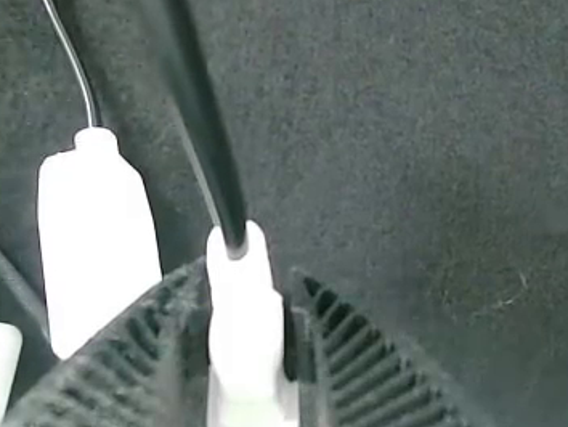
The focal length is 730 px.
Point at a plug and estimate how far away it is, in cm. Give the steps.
Pixel: (244, 365)
Edge pixels: (209, 337), (283, 337)
Apparent size = 283 - 209 = 74 px
Real size ≈ 1.2 cm
Depth = focal length * real size / apparent size = 730 * 1.2 / 74 = 11.8 cm
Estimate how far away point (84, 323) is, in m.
0.163
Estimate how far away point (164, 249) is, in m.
0.188
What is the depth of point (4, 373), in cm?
17.6
